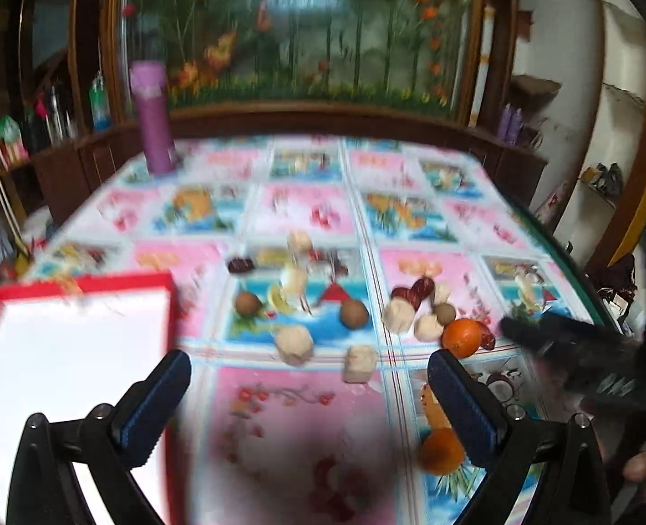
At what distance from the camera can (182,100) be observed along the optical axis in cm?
104.4

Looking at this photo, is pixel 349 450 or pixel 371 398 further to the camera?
pixel 371 398

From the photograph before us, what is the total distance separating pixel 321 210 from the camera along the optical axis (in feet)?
1.215

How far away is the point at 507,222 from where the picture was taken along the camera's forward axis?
41.5 centimetres

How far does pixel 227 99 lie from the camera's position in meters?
1.100

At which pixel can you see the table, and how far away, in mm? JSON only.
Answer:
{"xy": [293, 428], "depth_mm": 161}

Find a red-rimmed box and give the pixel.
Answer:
(61,383)

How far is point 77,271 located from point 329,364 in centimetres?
31.5

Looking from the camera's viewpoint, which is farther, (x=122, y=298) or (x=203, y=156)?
(x=203, y=156)

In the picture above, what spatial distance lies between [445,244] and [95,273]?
0.434 meters

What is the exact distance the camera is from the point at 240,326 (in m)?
0.222

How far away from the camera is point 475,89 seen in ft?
3.883

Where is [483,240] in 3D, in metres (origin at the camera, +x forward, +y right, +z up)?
(0.357, 0.233, 0.033)

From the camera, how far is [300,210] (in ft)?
1.204

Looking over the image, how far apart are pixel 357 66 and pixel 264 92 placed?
1.521 ft

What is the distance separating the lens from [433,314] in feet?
0.761

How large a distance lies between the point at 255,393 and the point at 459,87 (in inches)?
62.87

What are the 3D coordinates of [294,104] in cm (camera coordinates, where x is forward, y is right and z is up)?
(113.0, -12.0, 72.2)

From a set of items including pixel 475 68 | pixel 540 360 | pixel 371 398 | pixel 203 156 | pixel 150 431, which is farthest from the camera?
pixel 475 68
